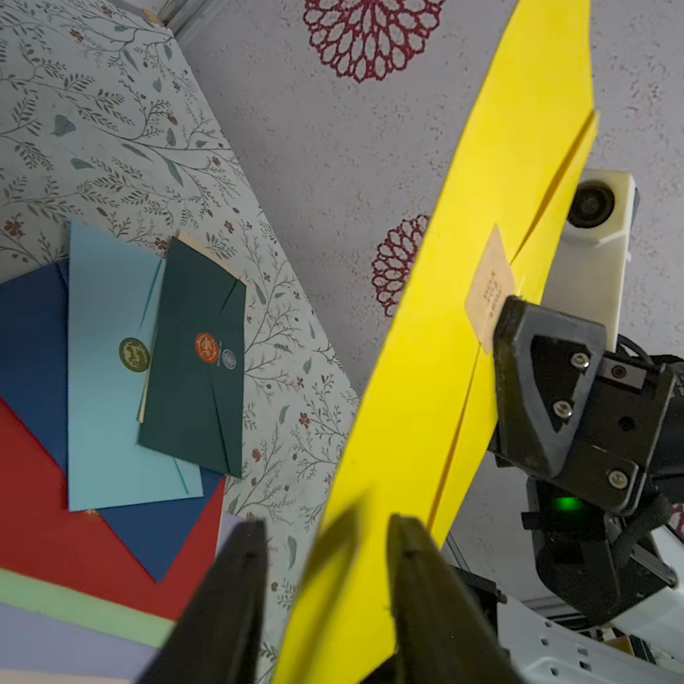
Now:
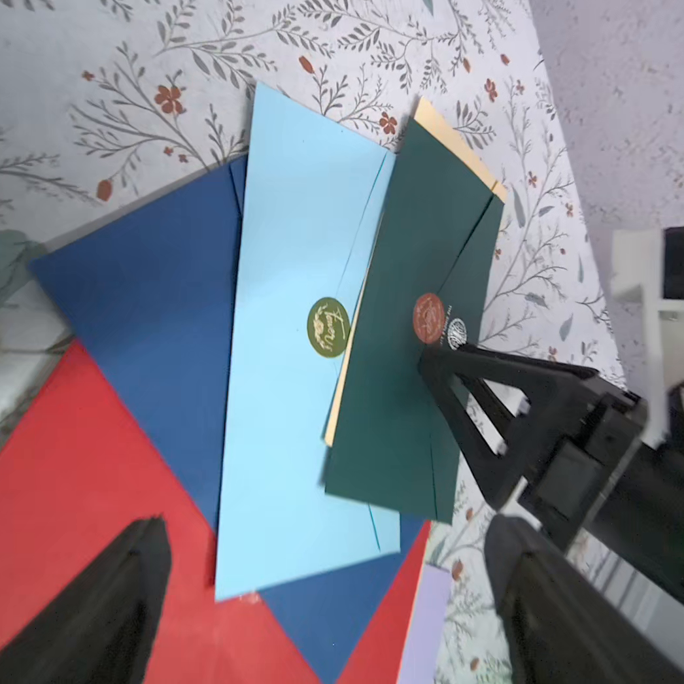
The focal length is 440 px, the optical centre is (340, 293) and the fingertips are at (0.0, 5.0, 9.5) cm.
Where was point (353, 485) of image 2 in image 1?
[162, 446]
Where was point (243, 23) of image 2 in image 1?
[58, 189]
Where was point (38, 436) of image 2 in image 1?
out of view
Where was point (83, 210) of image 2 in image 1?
out of view
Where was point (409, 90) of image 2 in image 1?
[172, 226]
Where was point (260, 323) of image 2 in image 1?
[86, 350]
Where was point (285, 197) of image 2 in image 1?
[96, 281]
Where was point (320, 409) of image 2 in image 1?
[133, 402]
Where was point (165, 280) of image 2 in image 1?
[19, 325]
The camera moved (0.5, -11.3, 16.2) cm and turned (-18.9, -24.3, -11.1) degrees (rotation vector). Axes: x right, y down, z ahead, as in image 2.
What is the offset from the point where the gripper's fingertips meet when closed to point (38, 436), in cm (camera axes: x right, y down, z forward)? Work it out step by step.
Match in image 1: out of view, so can't triangulate
Depth ≈ 15.5 cm
Right of the camera ≈ -10.6 cm
Down from the camera ≈ 4.7 cm
From the fingertips = (right, down, depth) - fingertips = (-10.6, 4.7, 15.5) - (0.0, 5.0, 9.5) = (-10.6, -0.3, 6.0) cm
Would the fingertips close on that exact spot? no
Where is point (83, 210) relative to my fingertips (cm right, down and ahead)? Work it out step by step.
Match in image 1: out of view, so can't triangulate
Depth ≈ 17.2 cm
Right of the camera ≈ -10.0 cm
Down from the camera ≈ -3.0 cm
From the fingertips = (right, down, depth) - fingertips = (-10.0, -3.0, 17.2) - (0.0, 5.0, 9.5) = (-10.0, -8.0, 7.7) cm
Would the fingertips close on that exact spot? no
